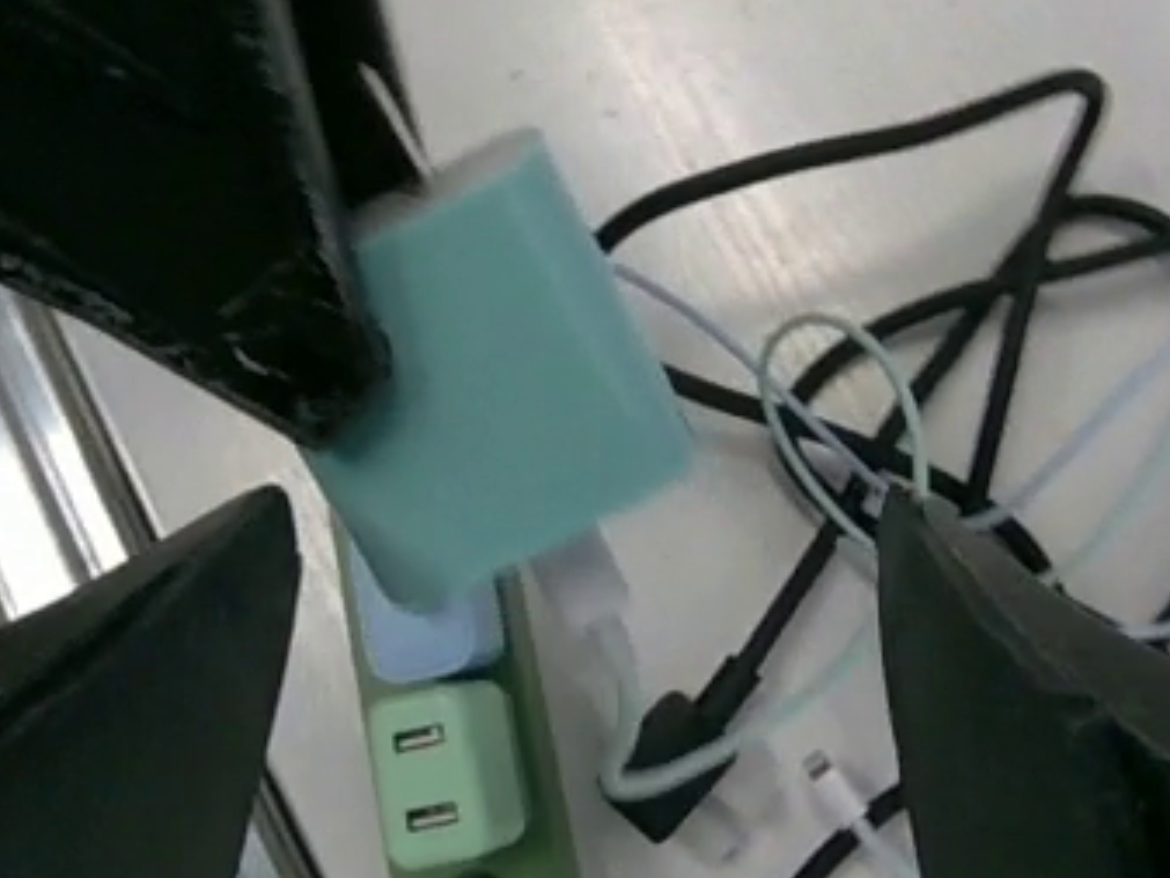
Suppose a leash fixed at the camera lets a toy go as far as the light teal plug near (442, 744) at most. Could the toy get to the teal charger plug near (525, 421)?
Yes

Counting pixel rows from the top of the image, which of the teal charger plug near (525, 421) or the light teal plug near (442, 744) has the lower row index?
The teal charger plug

